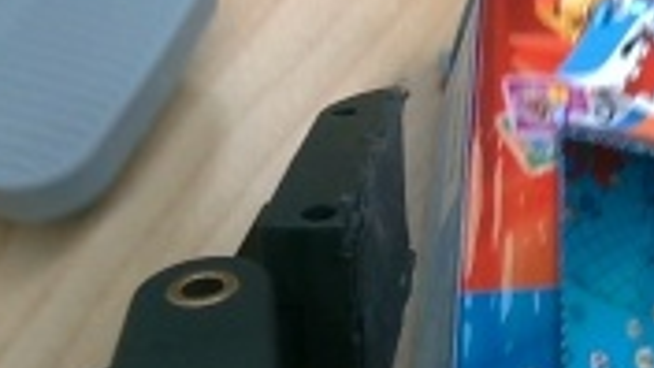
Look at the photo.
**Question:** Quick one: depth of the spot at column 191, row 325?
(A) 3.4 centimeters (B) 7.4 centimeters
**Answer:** B

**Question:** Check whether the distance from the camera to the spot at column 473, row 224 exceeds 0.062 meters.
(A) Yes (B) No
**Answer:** A

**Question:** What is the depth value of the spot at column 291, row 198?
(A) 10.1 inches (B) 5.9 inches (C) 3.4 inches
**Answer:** C

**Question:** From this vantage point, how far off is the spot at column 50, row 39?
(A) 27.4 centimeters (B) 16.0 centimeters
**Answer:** B

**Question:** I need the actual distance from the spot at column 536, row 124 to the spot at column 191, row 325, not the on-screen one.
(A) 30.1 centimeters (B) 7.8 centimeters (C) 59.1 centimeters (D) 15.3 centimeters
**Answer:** B

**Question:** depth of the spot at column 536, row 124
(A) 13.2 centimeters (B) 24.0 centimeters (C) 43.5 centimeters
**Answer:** A

